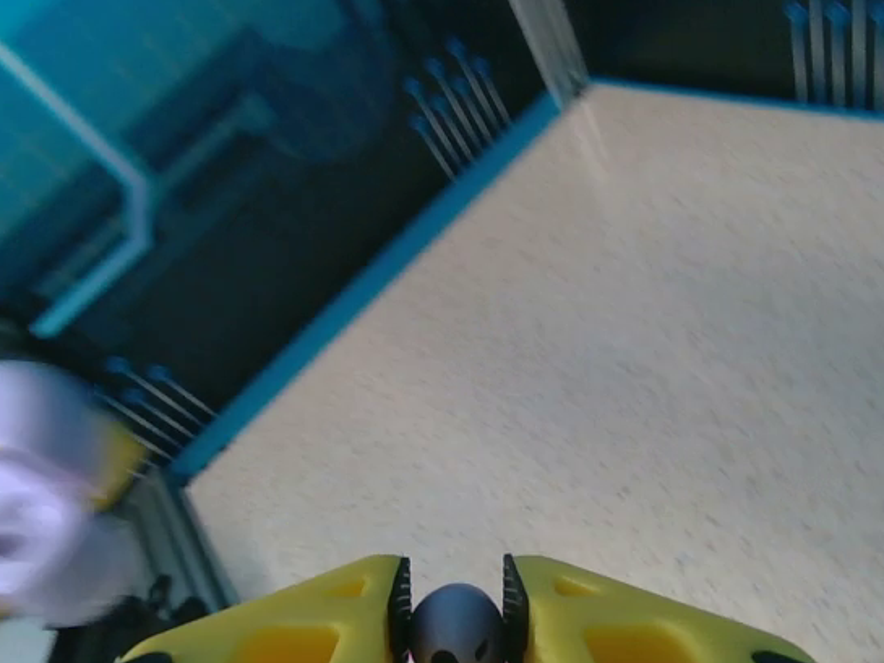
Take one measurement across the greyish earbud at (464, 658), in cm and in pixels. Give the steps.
True size: about 1.2 cm
Opposite edges: (415, 662), (505, 655)
Size in pixels = sqrt((505 - 415)^2 + (662 - 655)^2) = 90 px
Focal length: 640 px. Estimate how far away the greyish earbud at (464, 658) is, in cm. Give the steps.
Depth = focal length * true size / size in pixels = 640 * 1.2 / 90 = 8.5 cm
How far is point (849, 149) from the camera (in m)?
0.556
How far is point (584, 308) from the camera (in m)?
0.592
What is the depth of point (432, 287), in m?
0.722
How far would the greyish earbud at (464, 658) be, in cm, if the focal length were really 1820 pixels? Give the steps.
Depth = focal length * true size / size in pixels = 1820 * 1.2 / 90 = 24.3 cm
